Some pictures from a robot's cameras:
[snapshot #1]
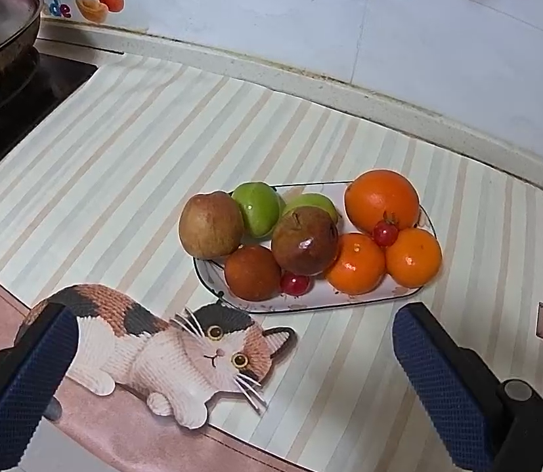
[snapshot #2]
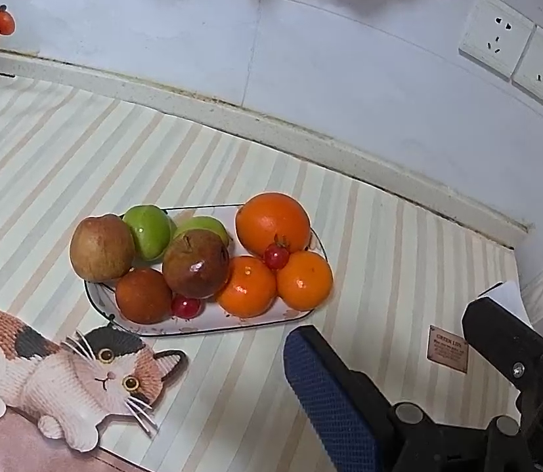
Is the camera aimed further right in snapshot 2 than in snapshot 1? yes
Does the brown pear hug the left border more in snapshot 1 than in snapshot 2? no
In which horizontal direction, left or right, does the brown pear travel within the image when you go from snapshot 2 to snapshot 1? right
